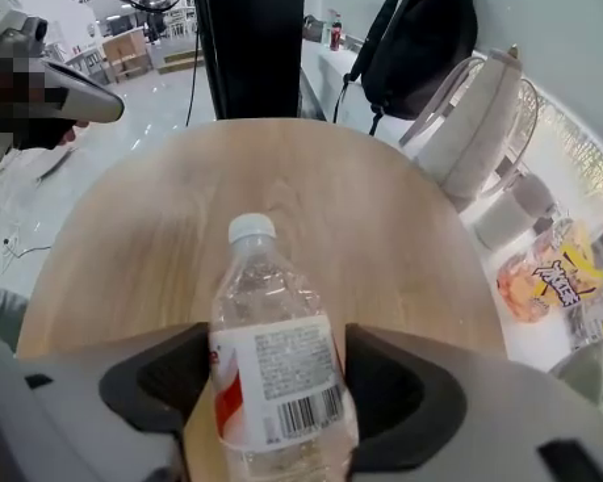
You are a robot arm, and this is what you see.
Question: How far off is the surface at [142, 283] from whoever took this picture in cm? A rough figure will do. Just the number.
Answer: 14

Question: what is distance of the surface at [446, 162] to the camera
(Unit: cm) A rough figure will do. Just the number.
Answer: 24

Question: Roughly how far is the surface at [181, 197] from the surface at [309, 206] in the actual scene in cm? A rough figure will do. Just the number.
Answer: 14

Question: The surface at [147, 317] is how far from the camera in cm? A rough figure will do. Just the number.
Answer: 13

